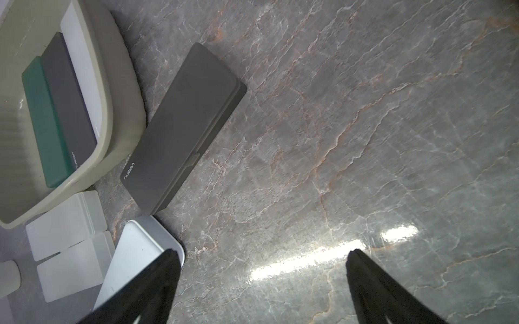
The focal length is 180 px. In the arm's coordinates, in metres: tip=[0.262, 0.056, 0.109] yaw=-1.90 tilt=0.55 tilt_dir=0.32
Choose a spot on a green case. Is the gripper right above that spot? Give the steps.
Green case: at (56, 163)
Where the gripper would land: (294, 207)
Gap right in the image ≈ -0.356 m
Gap up in the image ≈ 0.034 m
Image right, in the arm's axes = (cos(yaw), sin(yaw)) = (cos(-1.90), sin(-1.90)) = (-0.323, -0.946)
Image up, in the arm's axes = (-sin(yaw), cos(yaw)) = (0.946, -0.323)
Move = gap right × image right + gap up × image up = -0.356 × (-0.323, -0.946) + 0.034 × (0.946, -0.323) = (0.147, 0.326) m
New position = tip + move = (0.262, 0.056) + (0.147, 0.326) = (0.409, 0.382) m
Distance to move = √(0.147² + 0.326²) = 0.358 m
Lined up (within 0.02 m)? 0.358 ≥ 0.02, so no
